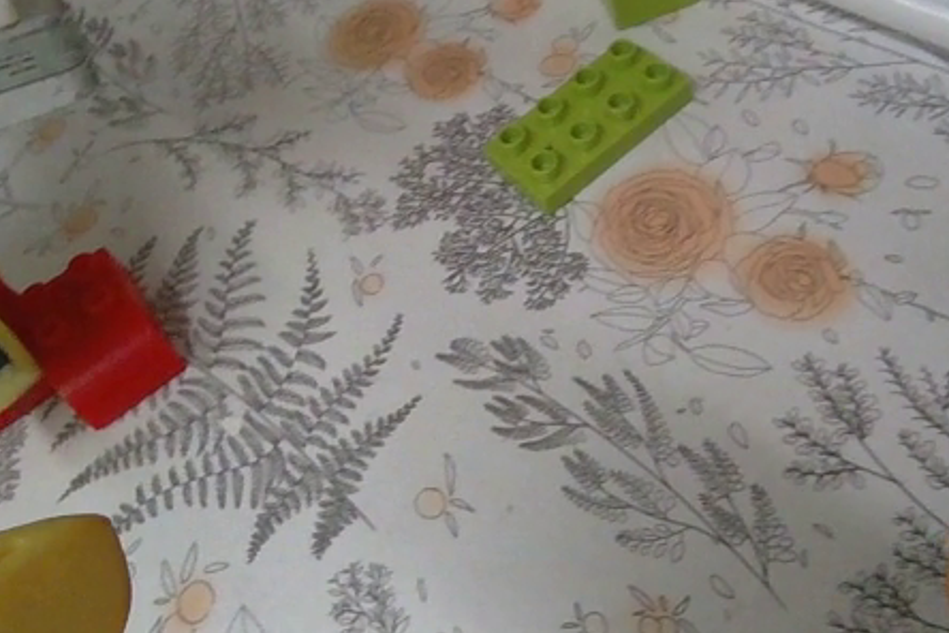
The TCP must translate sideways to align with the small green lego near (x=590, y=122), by 0.8 in right.
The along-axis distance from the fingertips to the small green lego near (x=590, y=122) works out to 7.1 in.
